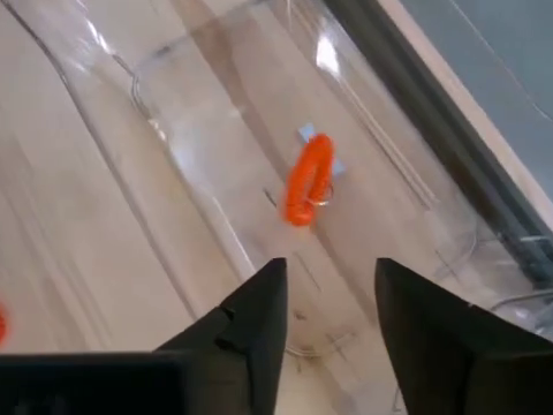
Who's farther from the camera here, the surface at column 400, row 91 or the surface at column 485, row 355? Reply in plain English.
Between the surface at column 400, row 91 and the surface at column 485, row 355, the greater distance from the camera belongs to the surface at column 400, row 91.
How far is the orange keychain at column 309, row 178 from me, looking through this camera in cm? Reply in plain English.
The range from the camera to the orange keychain at column 309, row 178 is 22.6 centimeters.
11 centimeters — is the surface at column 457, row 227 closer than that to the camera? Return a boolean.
False
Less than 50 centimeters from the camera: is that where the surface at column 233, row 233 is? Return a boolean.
True
